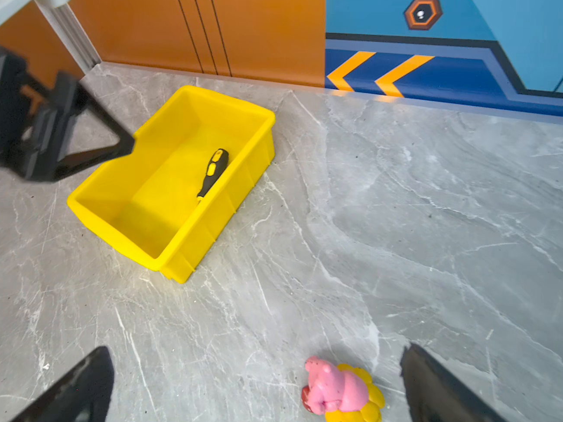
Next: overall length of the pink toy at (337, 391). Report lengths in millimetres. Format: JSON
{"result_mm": 48}
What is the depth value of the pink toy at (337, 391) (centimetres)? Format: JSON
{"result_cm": 24.3}
